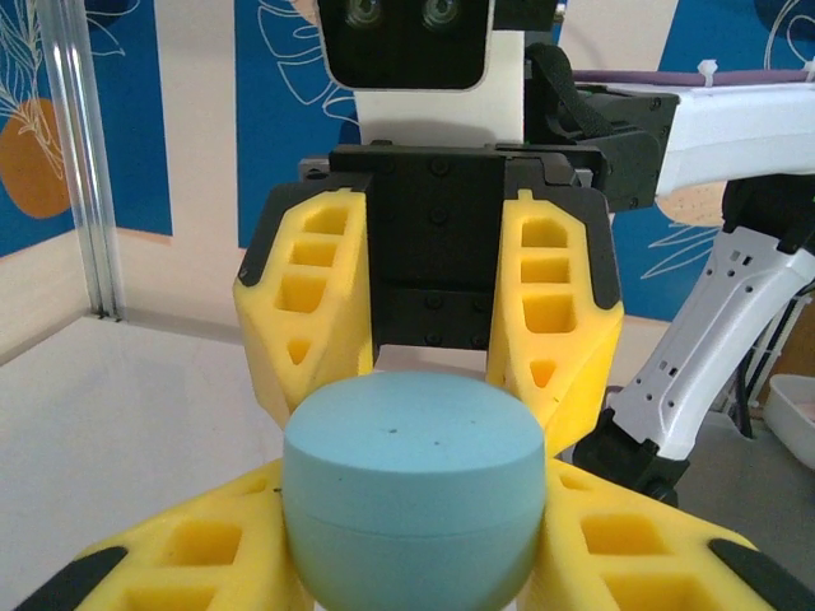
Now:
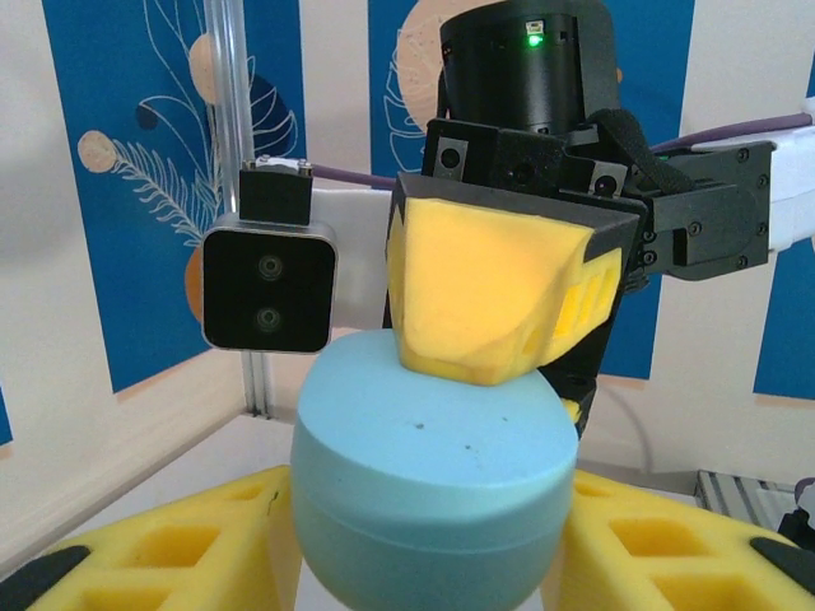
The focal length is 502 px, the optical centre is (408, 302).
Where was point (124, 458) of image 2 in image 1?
out of view
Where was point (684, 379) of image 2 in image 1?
hidden
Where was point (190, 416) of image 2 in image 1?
[18, 319]
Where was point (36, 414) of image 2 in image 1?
out of view
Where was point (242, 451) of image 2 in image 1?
[86, 356]
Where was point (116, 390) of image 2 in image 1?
out of view
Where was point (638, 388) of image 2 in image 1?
hidden
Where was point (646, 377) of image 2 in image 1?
hidden
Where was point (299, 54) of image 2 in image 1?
out of view
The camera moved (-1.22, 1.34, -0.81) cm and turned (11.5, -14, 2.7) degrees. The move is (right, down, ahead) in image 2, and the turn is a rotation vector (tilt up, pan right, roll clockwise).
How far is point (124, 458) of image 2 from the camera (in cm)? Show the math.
Same point in image 1: out of view, so can't triangulate
Estimated depth ≈ 68.3 cm
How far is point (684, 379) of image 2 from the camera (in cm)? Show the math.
Same point in image 1: hidden, so can't triangulate
Estimated depth ≈ 67.5 cm
